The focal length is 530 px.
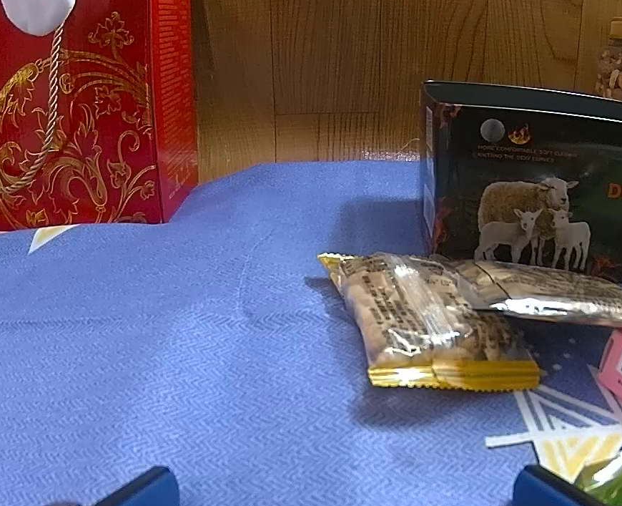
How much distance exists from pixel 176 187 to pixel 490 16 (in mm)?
297

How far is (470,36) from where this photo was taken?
423 millimetres

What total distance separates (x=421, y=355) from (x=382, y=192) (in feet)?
0.700

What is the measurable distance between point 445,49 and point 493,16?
0.177 feet

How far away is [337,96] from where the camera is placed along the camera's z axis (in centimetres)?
45.1

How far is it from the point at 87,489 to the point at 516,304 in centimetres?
15.5

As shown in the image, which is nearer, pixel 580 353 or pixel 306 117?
pixel 580 353

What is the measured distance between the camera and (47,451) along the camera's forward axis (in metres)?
0.159

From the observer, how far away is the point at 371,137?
18.30 inches

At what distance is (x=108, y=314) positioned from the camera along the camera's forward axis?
0.235 metres

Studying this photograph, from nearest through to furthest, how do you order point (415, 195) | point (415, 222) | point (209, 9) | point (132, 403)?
point (132, 403), point (415, 222), point (415, 195), point (209, 9)

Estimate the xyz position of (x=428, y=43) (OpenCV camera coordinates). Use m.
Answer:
(0.096, -0.184, 0.428)

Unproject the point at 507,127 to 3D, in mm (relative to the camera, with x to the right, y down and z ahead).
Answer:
(89, -61, 230)

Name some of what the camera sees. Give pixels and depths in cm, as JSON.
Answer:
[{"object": "red gift box", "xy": [54, 99], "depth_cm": 31.1}, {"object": "gold-edged cracker packet", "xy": [433, 328], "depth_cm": 18.3}, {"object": "black open box", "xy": [590, 207], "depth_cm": 23.8}]

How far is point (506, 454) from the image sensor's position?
0.151 metres

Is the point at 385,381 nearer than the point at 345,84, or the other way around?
the point at 385,381

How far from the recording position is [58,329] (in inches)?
8.89

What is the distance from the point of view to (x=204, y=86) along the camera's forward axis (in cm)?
44.6
